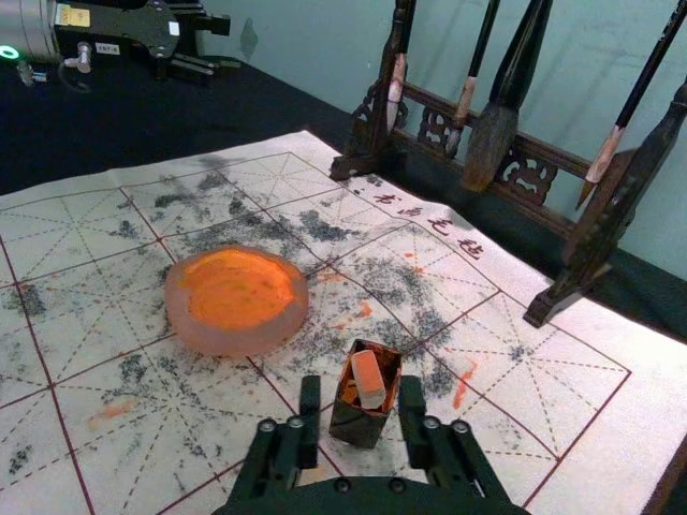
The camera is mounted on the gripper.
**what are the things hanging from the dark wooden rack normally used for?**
writing or painting with ink

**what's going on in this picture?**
a black gripper reaches toward a little box on a stained white mat with a red grid, near a round dish of orange stuff and a rack of brushes.

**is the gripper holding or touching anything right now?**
the small open box is between its fingers, but it's hard to tell if they're actually touching it.

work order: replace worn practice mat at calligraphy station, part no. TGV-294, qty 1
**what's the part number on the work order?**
TGV-294

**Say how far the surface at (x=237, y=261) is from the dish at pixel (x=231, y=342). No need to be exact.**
approximately 0.08 m

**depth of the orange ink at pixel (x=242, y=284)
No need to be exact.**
approximately 0.29 m

